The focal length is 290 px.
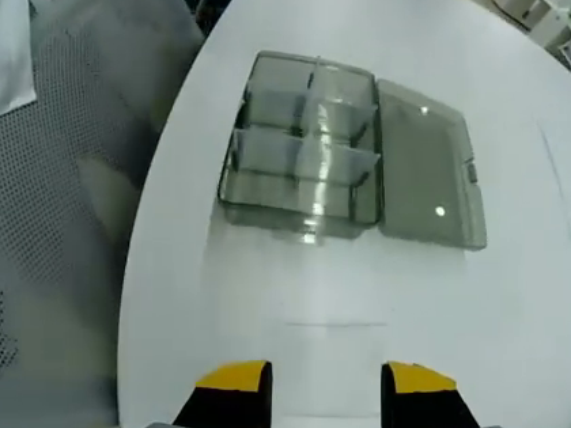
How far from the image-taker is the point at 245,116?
0.725 ft

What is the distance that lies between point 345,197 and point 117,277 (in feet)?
0.685

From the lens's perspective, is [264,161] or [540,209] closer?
[264,161]

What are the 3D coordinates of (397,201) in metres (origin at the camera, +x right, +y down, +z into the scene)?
(0.091, -0.011, 0.224)

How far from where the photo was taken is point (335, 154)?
8.43 inches

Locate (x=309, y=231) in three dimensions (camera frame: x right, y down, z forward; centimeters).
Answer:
(1.9, 1.4, 23.2)

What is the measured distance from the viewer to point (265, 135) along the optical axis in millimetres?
201

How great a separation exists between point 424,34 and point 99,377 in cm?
61.8

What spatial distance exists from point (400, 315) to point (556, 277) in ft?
0.873

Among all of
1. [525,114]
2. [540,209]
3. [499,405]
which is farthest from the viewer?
[525,114]

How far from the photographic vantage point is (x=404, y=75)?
12.86 inches

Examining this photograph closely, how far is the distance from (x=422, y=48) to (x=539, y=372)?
0.493m

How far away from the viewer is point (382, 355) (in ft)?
0.669

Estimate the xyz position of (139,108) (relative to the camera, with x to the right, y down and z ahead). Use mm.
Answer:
(-153, -109, 255)

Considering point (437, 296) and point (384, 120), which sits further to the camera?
point (384, 120)

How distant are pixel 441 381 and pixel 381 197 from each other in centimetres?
15.0

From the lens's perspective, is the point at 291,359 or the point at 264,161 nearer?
the point at 291,359

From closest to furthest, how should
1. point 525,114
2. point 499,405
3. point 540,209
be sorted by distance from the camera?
point 499,405 → point 540,209 → point 525,114

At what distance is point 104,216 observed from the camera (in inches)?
8.13

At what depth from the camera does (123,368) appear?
178 mm

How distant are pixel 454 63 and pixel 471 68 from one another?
39mm

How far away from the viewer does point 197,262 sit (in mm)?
217

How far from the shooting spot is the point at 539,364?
0.672 feet
